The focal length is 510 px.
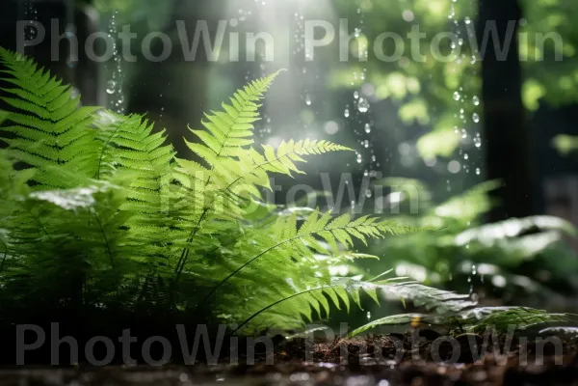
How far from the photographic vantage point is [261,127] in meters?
8.01

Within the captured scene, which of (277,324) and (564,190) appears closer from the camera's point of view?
(277,324)

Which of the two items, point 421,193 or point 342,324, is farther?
point 421,193

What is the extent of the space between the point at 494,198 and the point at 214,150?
19.0 ft

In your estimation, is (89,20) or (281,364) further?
(89,20)

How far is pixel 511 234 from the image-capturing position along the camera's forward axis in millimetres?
5652

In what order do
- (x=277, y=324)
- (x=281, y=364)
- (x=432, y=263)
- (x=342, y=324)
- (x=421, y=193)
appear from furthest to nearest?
(x=421, y=193)
(x=432, y=263)
(x=342, y=324)
(x=277, y=324)
(x=281, y=364)

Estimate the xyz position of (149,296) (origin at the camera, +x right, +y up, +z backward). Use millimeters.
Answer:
(-466, -346, -1717)

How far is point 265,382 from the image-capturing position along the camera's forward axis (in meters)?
1.12

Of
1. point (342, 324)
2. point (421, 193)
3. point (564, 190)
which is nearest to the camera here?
point (342, 324)

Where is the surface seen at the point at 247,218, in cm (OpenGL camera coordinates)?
(-17, -10, -207)

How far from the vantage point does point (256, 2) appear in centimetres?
675

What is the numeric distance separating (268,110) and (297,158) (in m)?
7.33

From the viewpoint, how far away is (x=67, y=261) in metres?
1.58

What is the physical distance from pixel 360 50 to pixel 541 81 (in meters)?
3.31

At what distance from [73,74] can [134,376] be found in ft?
9.06

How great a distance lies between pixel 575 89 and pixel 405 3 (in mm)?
3540

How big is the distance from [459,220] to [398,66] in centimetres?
346

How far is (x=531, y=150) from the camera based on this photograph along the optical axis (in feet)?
22.1

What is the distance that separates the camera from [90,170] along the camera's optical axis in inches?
70.1

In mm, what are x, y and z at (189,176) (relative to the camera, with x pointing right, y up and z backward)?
(-327, 55, -1686)

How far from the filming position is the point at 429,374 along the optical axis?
3.77 feet

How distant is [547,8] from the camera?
27.2ft
